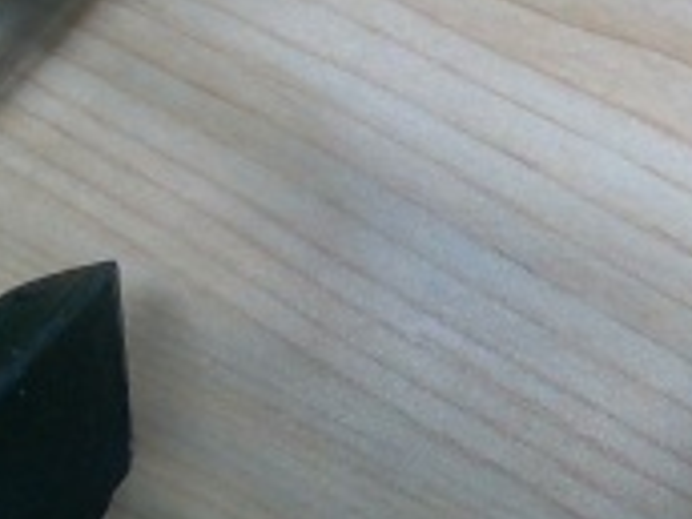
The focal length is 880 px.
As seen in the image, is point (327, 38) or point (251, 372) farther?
point (327, 38)

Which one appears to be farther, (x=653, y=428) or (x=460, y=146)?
(x=460, y=146)

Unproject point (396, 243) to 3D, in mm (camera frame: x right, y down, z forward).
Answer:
(7, -2, 114)

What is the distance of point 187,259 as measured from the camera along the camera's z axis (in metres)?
0.114

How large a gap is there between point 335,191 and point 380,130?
12 mm

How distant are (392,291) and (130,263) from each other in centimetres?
3.4

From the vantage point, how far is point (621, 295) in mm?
109

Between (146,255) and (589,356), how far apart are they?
0.057m

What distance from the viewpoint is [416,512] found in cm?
9.7

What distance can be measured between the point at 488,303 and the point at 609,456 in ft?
0.077

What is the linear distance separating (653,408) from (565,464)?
13 millimetres

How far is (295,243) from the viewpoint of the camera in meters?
0.115

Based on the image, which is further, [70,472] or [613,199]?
[613,199]

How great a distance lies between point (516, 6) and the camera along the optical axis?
133 millimetres

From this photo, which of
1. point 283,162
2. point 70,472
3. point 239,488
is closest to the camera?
point 70,472

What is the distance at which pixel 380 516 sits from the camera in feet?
0.318

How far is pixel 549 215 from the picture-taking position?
0.115 metres

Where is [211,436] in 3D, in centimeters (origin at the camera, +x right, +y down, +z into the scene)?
(-1.6, 2.1, 10.2)

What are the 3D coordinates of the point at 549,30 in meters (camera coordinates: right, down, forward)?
(0.031, -0.034, 0.131)

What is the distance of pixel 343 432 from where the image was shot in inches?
4.02

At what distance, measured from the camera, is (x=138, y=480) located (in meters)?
0.100

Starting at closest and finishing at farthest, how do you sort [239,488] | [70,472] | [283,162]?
[70,472], [239,488], [283,162]
